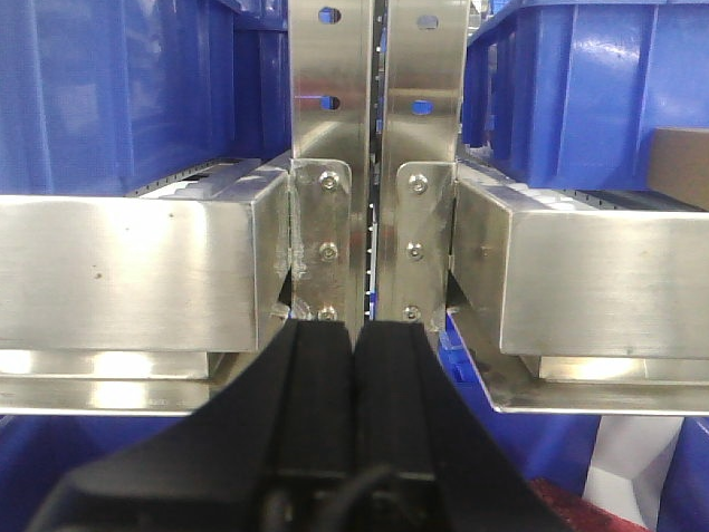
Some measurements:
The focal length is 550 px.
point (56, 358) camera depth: 27 cm
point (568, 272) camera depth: 25 cm
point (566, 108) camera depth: 47 cm
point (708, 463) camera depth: 80 cm
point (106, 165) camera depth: 33 cm
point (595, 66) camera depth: 46 cm
